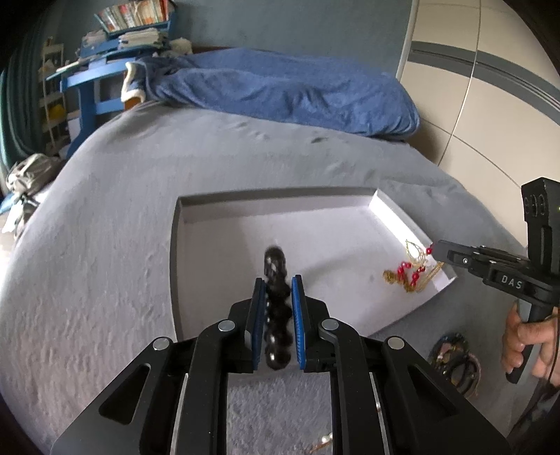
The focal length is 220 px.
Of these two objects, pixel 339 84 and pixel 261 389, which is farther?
pixel 339 84

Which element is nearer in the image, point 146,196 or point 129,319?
point 129,319

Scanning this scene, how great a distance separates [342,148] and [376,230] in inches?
15.16

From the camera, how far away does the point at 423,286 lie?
0.711 ft

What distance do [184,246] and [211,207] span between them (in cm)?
5.6

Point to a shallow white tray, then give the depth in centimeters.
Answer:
(196, 224), 23.7 centimeters

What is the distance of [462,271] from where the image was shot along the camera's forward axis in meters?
0.258

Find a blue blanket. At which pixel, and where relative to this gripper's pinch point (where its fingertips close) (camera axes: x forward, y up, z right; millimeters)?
[280,91], offset (617, 606, 2)

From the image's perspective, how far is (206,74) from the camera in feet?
2.231

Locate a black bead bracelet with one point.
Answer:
(277,315)

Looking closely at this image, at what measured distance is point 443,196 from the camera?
1.590 ft

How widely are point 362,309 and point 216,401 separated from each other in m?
0.179

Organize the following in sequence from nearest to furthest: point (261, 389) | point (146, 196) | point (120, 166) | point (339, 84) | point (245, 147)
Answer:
point (261, 389), point (146, 196), point (120, 166), point (245, 147), point (339, 84)

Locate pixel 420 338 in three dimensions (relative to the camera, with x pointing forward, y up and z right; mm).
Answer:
(167, -110, 144)

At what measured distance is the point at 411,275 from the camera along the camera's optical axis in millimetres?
227

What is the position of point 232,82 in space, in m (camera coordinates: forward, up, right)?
(0.721, 0.613, -0.195)

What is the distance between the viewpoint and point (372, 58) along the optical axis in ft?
4.192

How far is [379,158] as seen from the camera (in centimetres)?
60.2

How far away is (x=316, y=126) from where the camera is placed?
79.3 centimetres

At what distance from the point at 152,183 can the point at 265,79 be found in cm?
73.1
